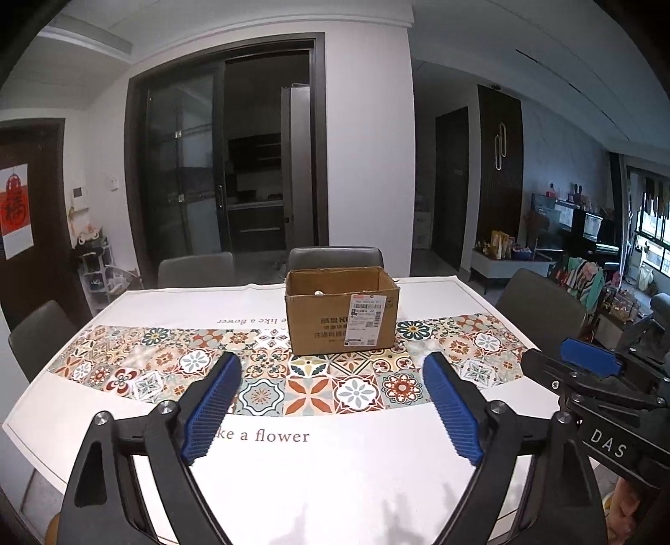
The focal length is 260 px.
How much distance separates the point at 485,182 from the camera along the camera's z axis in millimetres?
2260

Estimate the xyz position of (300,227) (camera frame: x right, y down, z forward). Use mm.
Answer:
(-228, -422, 1845)

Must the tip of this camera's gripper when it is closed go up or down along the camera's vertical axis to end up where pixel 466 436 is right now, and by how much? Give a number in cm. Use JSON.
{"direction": "down", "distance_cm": 2.1}

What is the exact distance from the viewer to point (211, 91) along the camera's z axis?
1.30 meters

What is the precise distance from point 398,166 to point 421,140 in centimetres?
242.2

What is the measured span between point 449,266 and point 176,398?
11.017ft

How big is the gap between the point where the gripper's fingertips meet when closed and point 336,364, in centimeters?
42.3

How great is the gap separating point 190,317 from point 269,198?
10.761 feet

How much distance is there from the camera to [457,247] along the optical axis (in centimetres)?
300.6

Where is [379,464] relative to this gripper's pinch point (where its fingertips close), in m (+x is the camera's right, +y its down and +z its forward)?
(0.070, 0.230, 0.180)

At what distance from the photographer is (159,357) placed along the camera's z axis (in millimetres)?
524

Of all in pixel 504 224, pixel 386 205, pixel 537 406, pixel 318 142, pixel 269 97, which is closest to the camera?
pixel 537 406

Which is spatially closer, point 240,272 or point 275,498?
point 275,498

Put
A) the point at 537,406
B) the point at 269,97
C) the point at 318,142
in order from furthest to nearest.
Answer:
the point at 269,97 → the point at 318,142 → the point at 537,406

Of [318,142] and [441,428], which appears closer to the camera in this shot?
[441,428]

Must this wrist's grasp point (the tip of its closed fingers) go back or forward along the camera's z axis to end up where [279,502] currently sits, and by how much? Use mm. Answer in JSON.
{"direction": "forward", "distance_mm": 122}

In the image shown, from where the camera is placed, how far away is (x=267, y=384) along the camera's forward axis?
1.556 ft

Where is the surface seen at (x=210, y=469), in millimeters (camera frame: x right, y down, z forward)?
(-187, 282, 286)

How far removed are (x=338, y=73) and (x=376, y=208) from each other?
96.6 centimetres

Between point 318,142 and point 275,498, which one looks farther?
point 318,142

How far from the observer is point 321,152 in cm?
146.8

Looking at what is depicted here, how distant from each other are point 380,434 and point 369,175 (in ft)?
4.97

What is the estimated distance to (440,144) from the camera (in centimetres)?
303.0

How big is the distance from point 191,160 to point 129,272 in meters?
1.05

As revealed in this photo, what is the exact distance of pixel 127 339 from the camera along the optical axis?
0.58 m

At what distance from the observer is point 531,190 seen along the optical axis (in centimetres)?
227.3

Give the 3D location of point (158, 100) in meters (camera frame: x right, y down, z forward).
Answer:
(-1.339, -1.418, 1.249)
